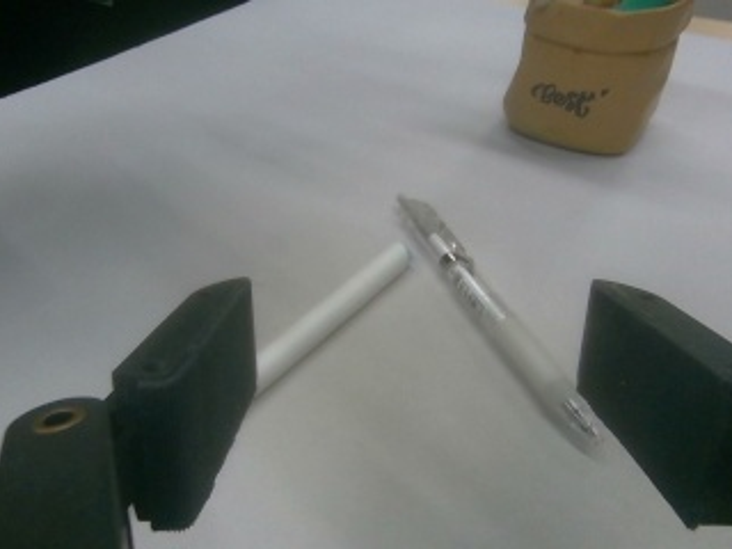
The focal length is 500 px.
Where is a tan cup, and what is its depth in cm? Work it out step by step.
Location: (595, 53)
Endpoints: (525, 47), (664, 83)
Span in the image = sqrt((664 - 525)^2 + (83 - 47)^2) = 144 px
Real span: about 7.2 cm
Depth = focal length * real span / span in the image = 500 * 7.2 / 144 = 25.0 cm
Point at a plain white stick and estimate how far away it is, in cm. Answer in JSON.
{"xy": [341, 305], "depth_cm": 20.5}
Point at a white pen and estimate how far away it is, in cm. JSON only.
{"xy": [520, 348], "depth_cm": 18.9}
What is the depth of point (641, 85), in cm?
24.5
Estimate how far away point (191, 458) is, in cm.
6.9
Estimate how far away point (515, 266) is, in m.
0.224
